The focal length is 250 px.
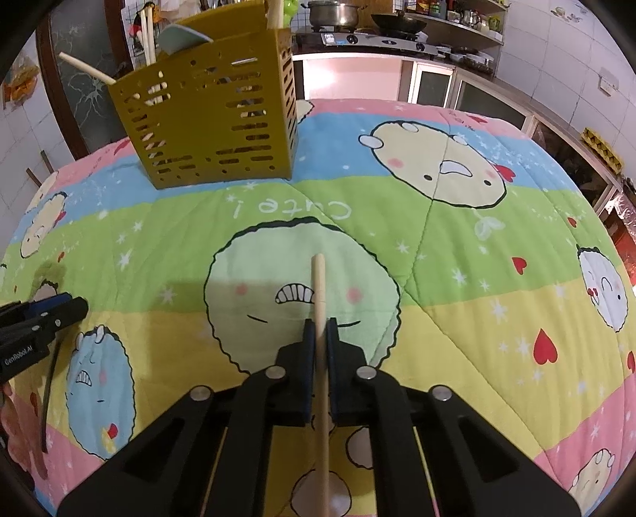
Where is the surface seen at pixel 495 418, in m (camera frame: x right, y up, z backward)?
(0.096, -0.086, -0.086)

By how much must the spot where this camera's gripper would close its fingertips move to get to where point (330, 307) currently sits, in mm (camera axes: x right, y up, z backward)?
(5, 11, -2)

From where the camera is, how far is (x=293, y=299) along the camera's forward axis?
5.27 inches

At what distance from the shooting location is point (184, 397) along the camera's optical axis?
0.060 m

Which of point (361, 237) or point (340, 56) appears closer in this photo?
point (361, 237)

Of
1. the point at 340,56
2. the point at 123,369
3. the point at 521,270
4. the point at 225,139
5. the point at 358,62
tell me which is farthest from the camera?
the point at 358,62

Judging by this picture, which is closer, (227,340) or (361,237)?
(227,340)

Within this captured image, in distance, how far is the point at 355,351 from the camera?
0.306ft

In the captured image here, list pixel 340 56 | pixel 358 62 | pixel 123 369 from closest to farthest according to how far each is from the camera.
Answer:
pixel 123 369, pixel 340 56, pixel 358 62

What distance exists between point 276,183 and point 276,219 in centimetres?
4.4

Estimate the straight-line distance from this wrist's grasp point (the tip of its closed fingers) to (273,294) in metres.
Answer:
0.033

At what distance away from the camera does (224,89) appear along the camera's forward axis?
0.437 feet

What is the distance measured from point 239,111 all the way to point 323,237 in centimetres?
11.4

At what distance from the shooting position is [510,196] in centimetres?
17.4

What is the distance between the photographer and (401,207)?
0.562 ft

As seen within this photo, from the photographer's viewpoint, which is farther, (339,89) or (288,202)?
(339,89)

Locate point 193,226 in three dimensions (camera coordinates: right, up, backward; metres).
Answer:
(-0.096, 0.027, -0.169)

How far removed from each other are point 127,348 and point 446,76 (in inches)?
63.73

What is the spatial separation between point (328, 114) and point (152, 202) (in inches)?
8.62

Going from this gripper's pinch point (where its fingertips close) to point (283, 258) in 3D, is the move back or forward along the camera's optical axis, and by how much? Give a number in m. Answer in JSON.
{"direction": "forward", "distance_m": 0.020}

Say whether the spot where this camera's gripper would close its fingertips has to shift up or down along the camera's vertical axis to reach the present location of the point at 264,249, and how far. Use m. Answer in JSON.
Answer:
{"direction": "up", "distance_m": 0.044}

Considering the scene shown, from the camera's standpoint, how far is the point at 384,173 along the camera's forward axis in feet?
0.634

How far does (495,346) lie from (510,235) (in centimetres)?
9.4

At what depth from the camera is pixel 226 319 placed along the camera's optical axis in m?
0.128

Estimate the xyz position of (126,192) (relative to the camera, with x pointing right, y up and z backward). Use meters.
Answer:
(-0.216, 0.077, -0.204)

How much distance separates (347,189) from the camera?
184mm

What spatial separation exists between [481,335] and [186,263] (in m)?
0.192
